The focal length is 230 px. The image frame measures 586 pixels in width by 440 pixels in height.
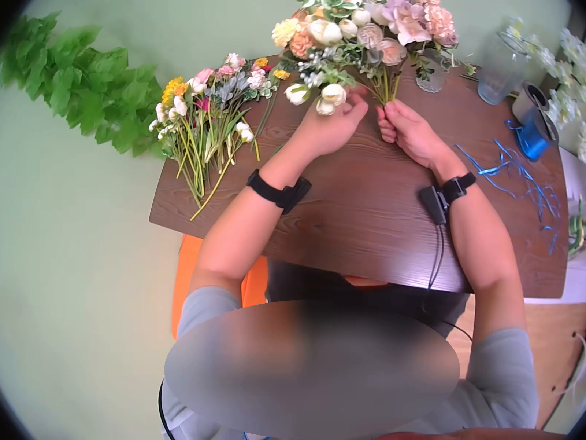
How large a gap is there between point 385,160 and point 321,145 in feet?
0.64

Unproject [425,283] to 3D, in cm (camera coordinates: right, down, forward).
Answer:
(24.0, 11.6, 34.7)

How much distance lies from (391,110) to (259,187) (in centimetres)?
25.0

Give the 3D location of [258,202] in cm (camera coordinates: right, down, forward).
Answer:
(-5.0, -2.6, 32.0)

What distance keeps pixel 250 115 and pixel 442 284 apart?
0.59 m

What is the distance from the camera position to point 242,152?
530 mm

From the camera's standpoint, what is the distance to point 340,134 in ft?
0.96

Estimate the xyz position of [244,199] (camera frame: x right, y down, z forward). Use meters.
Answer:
(-0.070, -0.030, 0.323)

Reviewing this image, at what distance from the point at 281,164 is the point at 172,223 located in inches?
17.55

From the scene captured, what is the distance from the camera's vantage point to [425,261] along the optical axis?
355 mm

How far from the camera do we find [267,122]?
1.715 feet

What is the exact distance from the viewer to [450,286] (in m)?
0.33

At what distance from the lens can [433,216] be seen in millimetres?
348

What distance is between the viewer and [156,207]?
2.038 feet

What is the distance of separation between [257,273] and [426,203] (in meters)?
0.74

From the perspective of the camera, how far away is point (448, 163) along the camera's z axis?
0.993ft

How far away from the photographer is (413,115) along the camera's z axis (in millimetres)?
311
